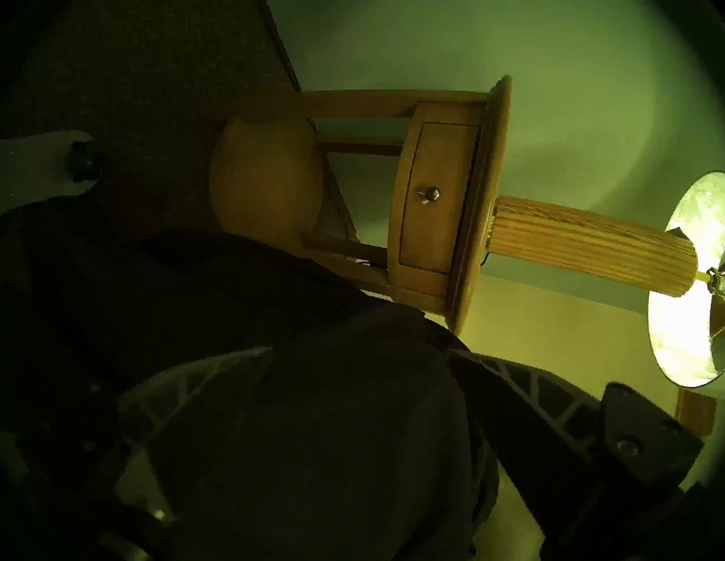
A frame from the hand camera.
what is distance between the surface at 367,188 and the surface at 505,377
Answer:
117.3 cm.
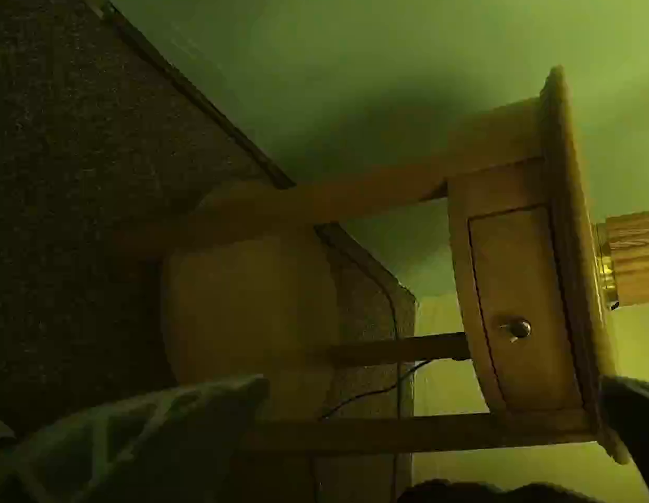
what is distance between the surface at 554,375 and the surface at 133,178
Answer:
66.6 cm.
